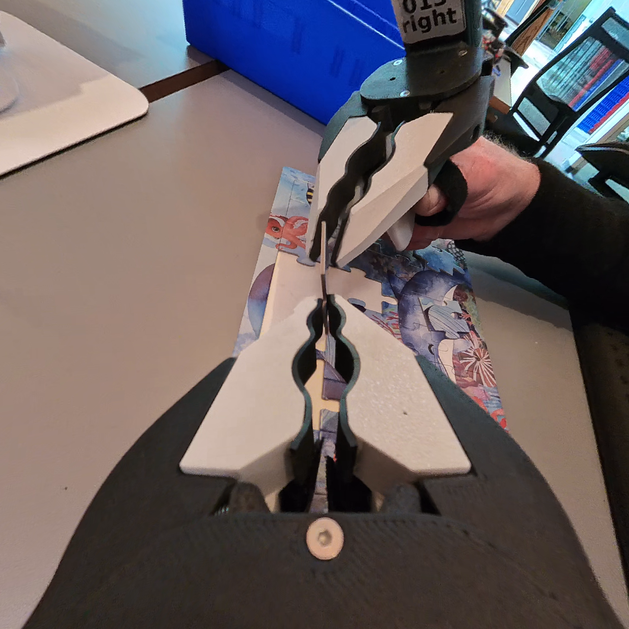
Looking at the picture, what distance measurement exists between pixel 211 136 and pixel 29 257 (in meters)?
0.192

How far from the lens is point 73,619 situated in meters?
0.040

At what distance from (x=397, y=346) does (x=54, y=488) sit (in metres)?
0.157

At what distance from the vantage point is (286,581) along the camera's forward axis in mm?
42

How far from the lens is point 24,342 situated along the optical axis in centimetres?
15.8

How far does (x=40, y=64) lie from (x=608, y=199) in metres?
0.511

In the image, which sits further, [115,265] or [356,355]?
[115,265]

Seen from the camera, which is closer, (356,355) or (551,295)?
(356,355)

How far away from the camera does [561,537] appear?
0.159ft

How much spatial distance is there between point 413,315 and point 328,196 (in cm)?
14.0

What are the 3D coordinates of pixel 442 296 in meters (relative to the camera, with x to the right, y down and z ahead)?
(0.125, -0.017, 0.286)

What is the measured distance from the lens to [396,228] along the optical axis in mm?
176

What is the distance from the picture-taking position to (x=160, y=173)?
253mm

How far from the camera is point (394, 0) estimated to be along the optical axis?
0.589 feet

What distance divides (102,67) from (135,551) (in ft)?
1.321

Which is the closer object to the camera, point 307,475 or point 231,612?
point 231,612

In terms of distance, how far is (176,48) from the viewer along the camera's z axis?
368 mm

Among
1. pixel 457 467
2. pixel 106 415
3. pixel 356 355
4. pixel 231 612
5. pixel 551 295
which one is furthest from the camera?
pixel 551 295

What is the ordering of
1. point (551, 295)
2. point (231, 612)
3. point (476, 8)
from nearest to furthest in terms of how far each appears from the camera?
point (231, 612) < point (476, 8) < point (551, 295)

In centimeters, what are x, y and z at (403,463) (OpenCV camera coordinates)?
(1.9, 3.2, 6.2)

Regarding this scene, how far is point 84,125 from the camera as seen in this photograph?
9.78 inches

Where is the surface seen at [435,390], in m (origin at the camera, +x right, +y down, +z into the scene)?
(0.033, 0.021, 0.080)

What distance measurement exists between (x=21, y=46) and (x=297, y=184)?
24.7cm
